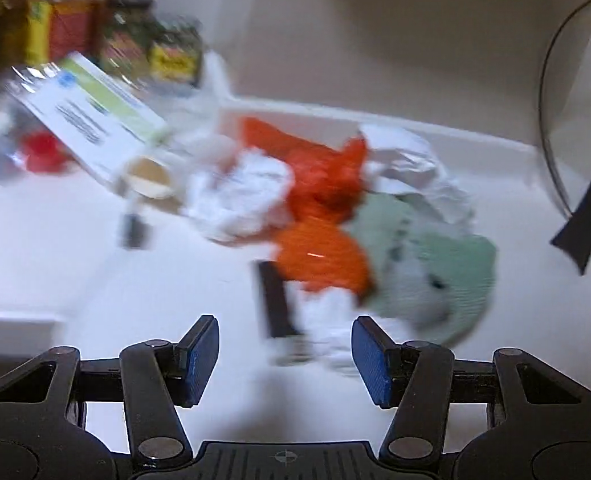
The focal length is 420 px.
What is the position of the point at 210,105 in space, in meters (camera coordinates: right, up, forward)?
(-0.093, 0.147, 0.442)

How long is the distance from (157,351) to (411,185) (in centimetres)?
29.5

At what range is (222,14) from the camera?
1.569ft

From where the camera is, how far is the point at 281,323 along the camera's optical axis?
0.834 feet

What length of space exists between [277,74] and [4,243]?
286 millimetres

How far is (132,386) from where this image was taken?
74 millimetres

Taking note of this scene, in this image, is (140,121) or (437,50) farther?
(437,50)

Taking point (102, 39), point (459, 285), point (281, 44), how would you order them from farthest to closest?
point (102, 39) > point (281, 44) > point (459, 285)

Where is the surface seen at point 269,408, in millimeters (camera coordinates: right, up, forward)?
(-13, -89, 214)

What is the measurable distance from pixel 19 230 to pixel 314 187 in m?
0.222

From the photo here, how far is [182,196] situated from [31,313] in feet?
0.453

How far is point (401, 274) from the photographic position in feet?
0.867

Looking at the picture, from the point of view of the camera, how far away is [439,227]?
12.79 inches

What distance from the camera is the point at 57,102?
31.0 cm

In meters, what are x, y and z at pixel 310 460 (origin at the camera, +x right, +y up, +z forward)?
(0.002, -0.032, 0.055)

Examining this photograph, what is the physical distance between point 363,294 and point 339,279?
1.8cm

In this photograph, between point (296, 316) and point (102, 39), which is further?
point (102, 39)

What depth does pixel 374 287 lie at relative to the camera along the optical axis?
0.859 ft

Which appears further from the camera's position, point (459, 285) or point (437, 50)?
point (437, 50)

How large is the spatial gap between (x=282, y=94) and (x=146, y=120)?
0.467 feet

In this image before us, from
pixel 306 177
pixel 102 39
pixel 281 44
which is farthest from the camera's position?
pixel 102 39

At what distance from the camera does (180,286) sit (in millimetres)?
268

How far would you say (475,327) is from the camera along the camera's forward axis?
11.80 inches
